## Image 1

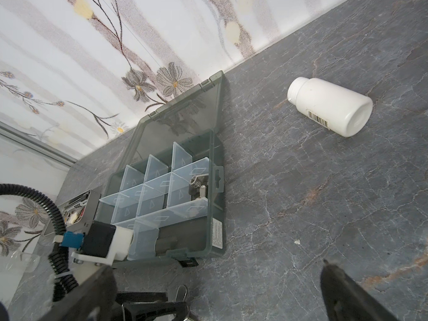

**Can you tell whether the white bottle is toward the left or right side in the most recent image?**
right

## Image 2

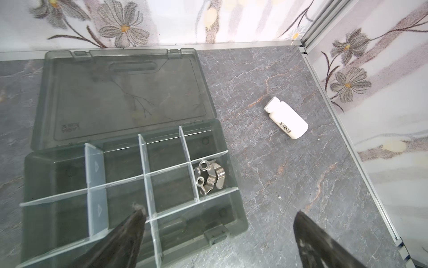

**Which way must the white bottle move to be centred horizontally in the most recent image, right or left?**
left

